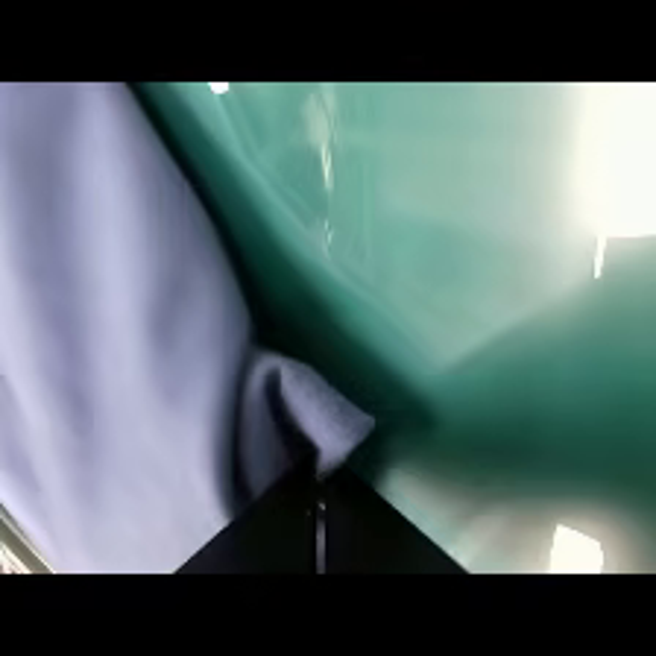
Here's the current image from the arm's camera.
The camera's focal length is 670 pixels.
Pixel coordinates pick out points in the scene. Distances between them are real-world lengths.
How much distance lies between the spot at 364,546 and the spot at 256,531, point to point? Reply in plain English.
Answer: ~2.0cm
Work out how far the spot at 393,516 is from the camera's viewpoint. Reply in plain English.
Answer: Depth: 12.6cm.
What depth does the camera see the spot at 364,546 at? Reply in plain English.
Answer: The spot at 364,546 sits about 11.6cm away.
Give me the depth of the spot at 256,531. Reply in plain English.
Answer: Around 12.1cm.
